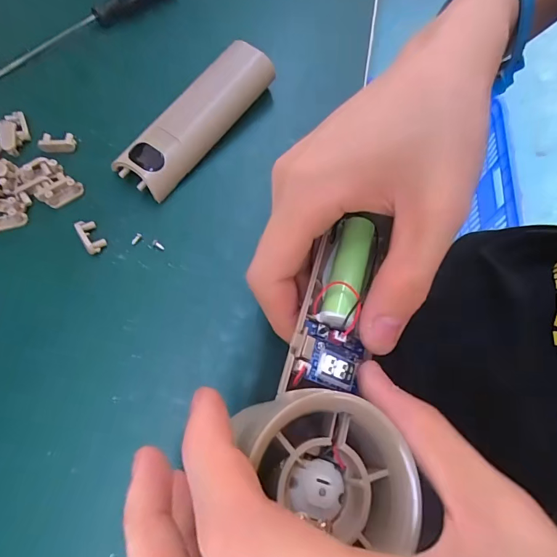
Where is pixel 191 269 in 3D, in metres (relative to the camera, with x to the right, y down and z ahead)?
(-0.045, -0.005, 0.201)

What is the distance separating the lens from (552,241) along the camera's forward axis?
1.090 ft

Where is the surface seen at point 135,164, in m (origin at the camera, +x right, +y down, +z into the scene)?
(-0.075, -0.059, 0.204)

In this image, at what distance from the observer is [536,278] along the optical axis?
0.996 feet

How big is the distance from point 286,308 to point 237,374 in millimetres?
49

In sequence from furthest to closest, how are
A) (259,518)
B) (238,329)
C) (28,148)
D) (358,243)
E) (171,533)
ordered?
(28,148), (238,329), (358,243), (171,533), (259,518)

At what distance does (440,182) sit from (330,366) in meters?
0.078

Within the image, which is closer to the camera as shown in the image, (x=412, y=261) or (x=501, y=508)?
(x=501, y=508)

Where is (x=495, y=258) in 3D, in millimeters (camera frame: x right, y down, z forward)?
(183, -17, 331)

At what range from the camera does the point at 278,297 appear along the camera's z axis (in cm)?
15.5

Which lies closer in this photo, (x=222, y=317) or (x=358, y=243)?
(x=358, y=243)

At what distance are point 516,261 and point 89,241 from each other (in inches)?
12.59

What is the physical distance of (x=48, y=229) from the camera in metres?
0.204

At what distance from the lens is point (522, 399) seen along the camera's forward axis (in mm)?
274

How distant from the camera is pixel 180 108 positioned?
0.212 m

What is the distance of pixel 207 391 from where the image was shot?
0.121 m

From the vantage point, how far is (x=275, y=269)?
0.152 meters

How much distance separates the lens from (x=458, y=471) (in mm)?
120

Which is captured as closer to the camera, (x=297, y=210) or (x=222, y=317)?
(x=297, y=210)

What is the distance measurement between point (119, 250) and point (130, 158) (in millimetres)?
49

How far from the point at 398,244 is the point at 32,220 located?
183 mm

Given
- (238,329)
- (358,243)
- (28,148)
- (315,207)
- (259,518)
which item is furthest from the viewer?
(28,148)
